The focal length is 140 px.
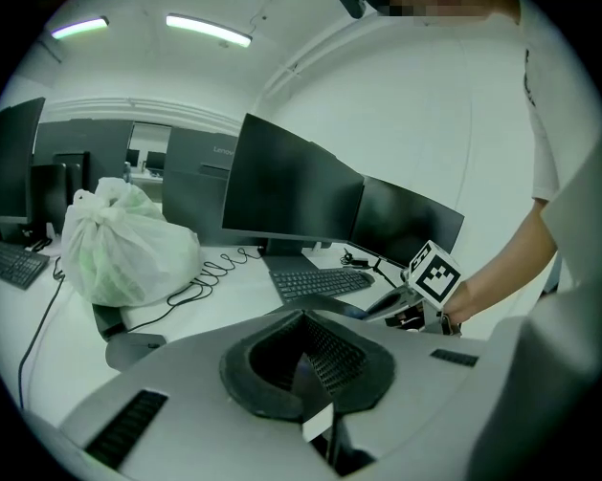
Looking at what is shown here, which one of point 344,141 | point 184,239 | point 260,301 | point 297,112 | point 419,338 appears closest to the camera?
point 419,338

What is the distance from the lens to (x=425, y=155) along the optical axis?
0.62m

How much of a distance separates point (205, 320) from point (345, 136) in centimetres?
152.3

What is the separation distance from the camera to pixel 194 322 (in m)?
0.22

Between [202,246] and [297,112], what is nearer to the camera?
[202,246]

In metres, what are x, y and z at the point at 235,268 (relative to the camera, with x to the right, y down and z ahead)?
(-0.207, 0.089, 0.433)

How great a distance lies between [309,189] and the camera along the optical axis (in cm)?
46.1

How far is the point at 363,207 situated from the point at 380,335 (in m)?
0.72

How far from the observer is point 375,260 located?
0.83 metres

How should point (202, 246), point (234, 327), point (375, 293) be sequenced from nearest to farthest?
point (234, 327)
point (202, 246)
point (375, 293)

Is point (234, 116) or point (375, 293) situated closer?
point (375, 293)

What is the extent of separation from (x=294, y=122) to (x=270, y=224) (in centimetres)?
221.4

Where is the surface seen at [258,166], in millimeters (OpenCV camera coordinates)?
(-111, -194, 348)

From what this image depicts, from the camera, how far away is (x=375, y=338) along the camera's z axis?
6.5cm

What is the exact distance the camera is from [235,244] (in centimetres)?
55.0

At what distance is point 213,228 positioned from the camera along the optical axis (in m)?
0.47

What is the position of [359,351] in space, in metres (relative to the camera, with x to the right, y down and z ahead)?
(0.028, 0.053, 0.056)

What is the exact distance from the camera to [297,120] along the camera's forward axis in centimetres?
175.4

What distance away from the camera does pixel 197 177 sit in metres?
0.37

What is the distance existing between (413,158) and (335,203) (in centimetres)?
67.8

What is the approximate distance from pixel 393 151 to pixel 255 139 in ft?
3.07

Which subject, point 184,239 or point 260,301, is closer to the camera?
point 184,239

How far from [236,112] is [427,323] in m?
3.44
